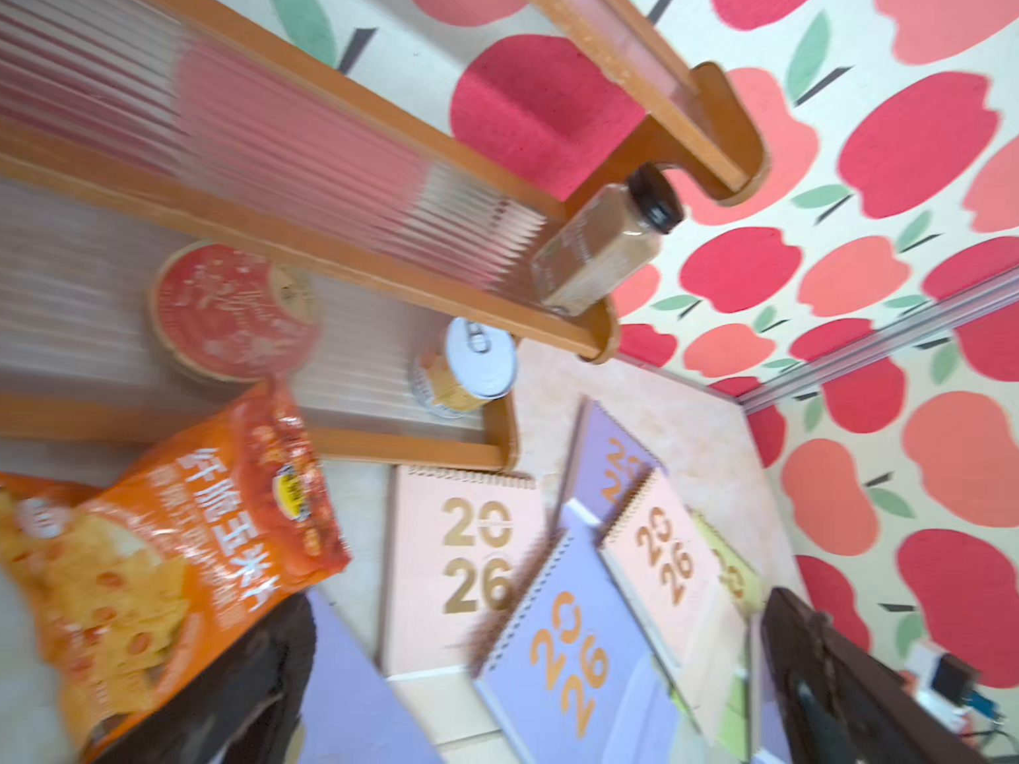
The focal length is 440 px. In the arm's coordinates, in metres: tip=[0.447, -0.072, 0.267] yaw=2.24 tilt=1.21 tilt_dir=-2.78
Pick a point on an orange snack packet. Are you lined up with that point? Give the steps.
Orange snack packet: at (150, 567)
Going straight down, the gripper lands at: (259, 670)
Gap right in the image: about -0.068 m
Gap up in the image: about 0.035 m
Image right, in the arm's axes = (cos(yaw), sin(yaw)) = (cos(2.24), sin(2.24)) = (-0.620, 0.784)
Image up, in the arm's axes = (-sin(yaw), cos(yaw)) = (-0.784, -0.620)
Move = gap right * image right + gap up * image up = -0.068 * (-0.620, 0.784) + 0.035 * (-0.784, -0.620) = (0.015, -0.075) m
Goal = tip + move = (0.447, -0.072) + (0.015, -0.075) = (0.462, -0.147) m
Distance to move = sqrt(0.015^2 + (-0.075)^2) = 0.076 m
Lined up (within 0.02 m)? 0.076 >= 0.02, so no
